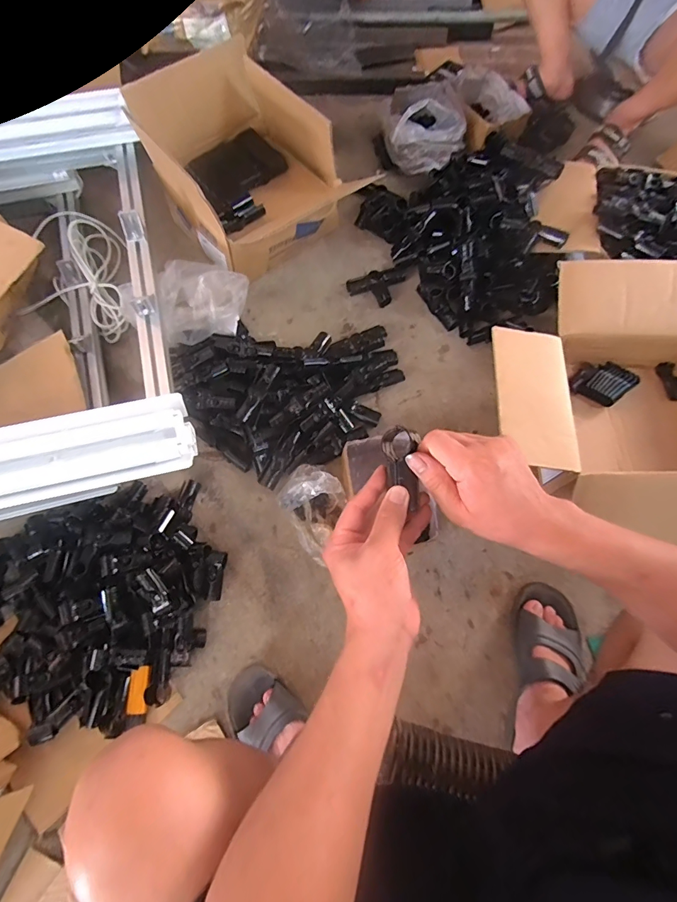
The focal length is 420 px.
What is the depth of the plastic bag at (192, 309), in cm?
87.0
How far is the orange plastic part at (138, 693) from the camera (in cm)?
65.5
